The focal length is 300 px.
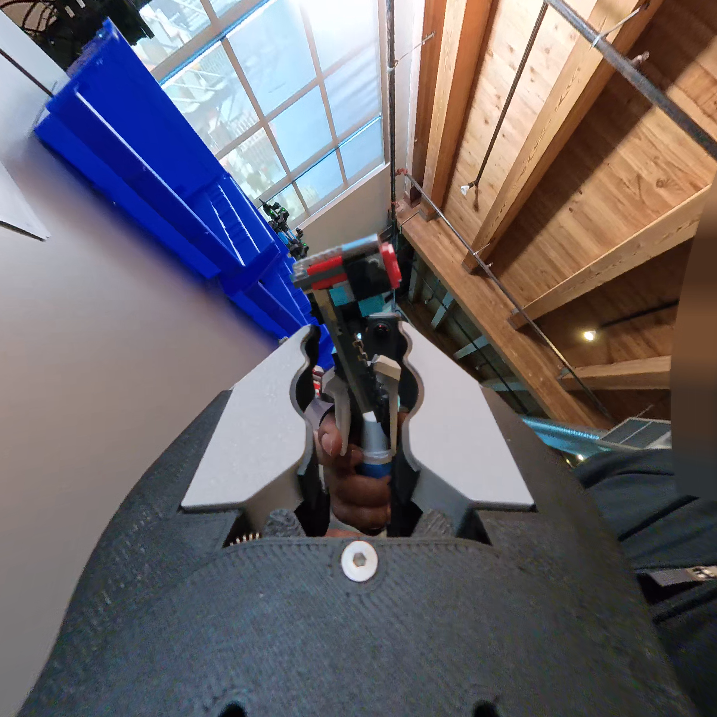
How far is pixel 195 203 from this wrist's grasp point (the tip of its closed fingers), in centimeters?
52.9

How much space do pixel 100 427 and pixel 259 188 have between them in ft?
13.497

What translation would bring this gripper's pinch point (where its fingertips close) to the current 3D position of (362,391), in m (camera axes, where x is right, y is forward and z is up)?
(0.002, 0.012, -0.034)

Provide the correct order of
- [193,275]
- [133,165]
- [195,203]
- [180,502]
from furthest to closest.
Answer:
[195,203], [193,275], [133,165], [180,502]

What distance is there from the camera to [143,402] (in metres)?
0.169

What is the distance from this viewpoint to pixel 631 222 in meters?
2.592

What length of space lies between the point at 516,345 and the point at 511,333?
20.9cm

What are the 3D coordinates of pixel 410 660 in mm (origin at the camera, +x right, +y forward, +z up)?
(7, 41, -41)

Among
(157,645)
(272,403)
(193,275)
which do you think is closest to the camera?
(157,645)

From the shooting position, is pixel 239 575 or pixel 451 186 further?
pixel 451 186

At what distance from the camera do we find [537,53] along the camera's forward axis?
2420mm

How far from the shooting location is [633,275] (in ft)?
9.427

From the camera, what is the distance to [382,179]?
4614 mm

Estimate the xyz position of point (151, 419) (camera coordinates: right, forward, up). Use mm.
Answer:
(-115, 166, -34)

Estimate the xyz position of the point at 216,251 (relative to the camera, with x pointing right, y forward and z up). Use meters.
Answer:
(-0.172, 0.364, 0.129)

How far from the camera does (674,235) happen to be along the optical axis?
6.863 ft

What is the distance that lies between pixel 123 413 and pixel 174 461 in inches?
4.39

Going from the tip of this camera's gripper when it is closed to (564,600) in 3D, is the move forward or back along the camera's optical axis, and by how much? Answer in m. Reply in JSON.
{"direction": "back", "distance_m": 0.106}

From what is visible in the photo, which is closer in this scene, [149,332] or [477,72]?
[149,332]

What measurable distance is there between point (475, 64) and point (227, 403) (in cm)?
423.1

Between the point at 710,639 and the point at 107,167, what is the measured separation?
0.545m

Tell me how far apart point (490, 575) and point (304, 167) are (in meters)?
4.408

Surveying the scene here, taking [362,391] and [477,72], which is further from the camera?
[477,72]

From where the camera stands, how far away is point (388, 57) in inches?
109.39

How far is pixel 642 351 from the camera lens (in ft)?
10.969

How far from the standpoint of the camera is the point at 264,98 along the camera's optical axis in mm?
2778

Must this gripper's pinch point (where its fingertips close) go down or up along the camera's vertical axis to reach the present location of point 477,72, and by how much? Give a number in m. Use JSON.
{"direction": "up", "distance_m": 2.843}
